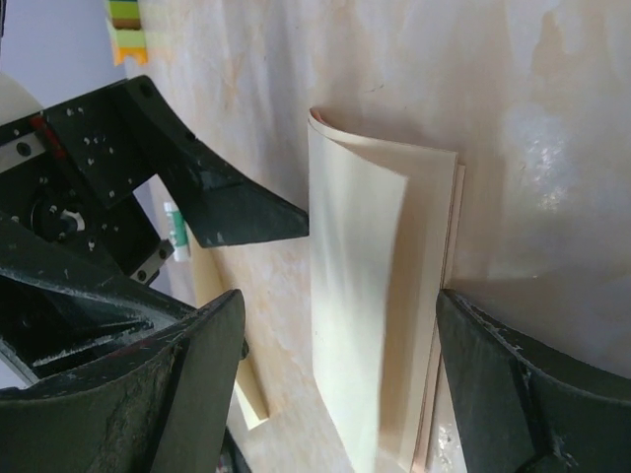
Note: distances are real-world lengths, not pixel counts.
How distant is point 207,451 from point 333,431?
180 mm

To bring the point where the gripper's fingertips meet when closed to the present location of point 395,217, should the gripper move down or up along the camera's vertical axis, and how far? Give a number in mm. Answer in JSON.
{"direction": "up", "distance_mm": 28}

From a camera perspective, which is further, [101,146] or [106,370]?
[101,146]

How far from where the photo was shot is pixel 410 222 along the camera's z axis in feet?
0.48

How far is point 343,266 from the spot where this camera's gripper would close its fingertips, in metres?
0.04

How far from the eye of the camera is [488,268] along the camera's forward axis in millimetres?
128

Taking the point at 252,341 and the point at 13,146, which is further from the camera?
the point at 252,341

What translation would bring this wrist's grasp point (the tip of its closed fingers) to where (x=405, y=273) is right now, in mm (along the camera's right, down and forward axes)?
(24, -8, 7)

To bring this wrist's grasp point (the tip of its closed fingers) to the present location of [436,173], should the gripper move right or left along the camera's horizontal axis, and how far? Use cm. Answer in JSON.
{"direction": "right", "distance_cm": 3.0}

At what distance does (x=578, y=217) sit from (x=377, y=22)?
99 millimetres

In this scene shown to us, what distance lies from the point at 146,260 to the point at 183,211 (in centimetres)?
3.5

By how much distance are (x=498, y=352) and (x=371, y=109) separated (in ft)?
0.35

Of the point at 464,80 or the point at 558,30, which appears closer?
the point at 558,30

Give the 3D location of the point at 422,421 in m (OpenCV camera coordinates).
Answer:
(0.044, 0.075, 0.170)

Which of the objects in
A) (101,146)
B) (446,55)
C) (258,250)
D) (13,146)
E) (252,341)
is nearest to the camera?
(446,55)

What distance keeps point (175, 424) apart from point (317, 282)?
13.3cm

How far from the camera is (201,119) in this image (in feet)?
1.28

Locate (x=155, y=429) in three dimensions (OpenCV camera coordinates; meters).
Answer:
(-0.030, 0.036, 0.083)

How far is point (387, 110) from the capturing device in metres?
0.16

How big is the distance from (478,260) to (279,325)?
0.697ft

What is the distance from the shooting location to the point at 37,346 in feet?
0.56

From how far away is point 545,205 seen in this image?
0.349 feet

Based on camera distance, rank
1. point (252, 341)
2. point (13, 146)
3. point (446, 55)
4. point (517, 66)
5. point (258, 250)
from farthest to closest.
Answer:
point (252, 341) → point (258, 250) → point (13, 146) → point (446, 55) → point (517, 66)

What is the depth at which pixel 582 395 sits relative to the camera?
5.8cm

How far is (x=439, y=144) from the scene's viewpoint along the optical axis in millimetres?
136

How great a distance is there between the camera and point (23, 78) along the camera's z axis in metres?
0.76

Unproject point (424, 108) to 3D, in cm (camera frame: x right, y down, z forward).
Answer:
(3.6, -4.2, 13.8)
